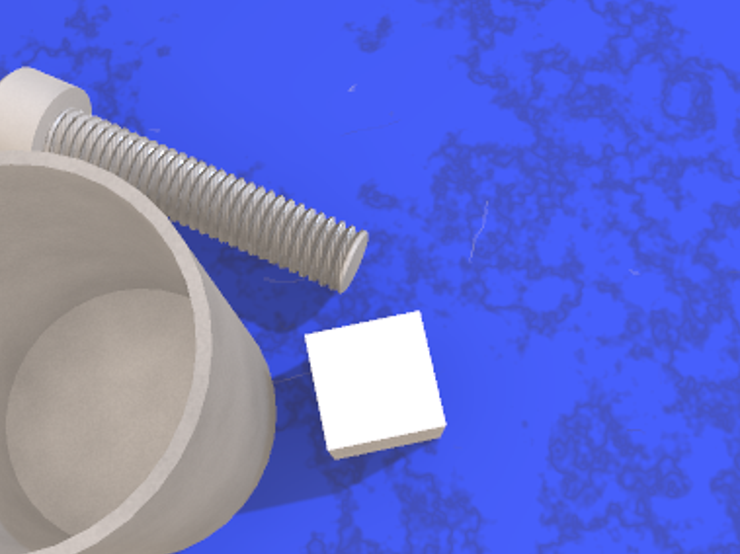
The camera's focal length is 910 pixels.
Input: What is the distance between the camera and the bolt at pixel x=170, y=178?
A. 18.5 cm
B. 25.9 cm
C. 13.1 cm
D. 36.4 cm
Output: B
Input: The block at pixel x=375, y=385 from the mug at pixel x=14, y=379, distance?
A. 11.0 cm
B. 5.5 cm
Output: A
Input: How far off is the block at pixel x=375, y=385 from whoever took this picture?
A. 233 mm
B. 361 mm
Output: A
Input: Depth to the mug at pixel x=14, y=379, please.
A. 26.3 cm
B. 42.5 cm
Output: A
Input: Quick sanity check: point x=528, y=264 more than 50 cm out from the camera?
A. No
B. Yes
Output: A
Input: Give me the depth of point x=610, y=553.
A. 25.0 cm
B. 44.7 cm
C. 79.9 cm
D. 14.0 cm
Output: A
